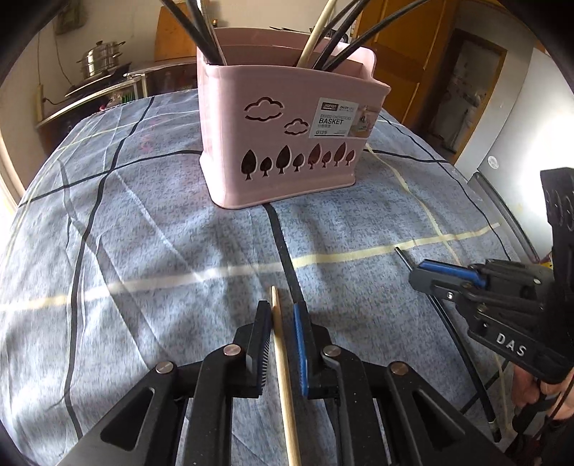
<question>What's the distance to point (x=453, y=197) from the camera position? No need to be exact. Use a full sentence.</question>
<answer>In camera coordinates, point (x=453, y=197) has a depth of 24 cm.</answer>
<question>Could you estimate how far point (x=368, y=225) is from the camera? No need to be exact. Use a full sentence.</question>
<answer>Point (x=368, y=225) has a depth from the camera of 18 cm.</answer>
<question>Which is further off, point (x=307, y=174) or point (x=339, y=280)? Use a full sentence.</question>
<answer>Between point (x=339, y=280) and point (x=307, y=174), the one that lies farther from the camera is point (x=307, y=174).</answer>
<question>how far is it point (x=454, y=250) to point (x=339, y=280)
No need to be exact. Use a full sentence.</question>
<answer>A straight line from point (x=454, y=250) to point (x=339, y=280) would be 15 cm long.</answer>
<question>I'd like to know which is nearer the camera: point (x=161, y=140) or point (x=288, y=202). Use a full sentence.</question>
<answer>Comparing point (x=161, y=140) with point (x=288, y=202), the nearer to the camera is point (x=288, y=202).</answer>
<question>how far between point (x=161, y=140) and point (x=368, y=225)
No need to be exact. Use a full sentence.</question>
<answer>The direct distance between point (x=161, y=140) and point (x=368, y=225) works out to 25 cm.</answer>
